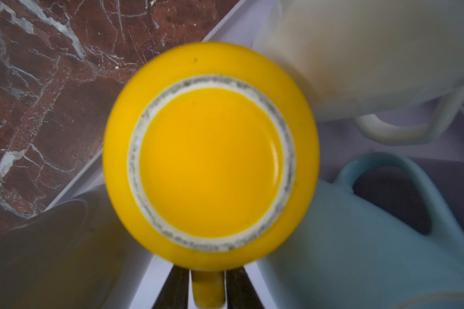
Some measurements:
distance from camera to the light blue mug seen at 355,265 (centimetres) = 7.0
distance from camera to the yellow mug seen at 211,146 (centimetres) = 5.7
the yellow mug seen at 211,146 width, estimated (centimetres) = 7.3
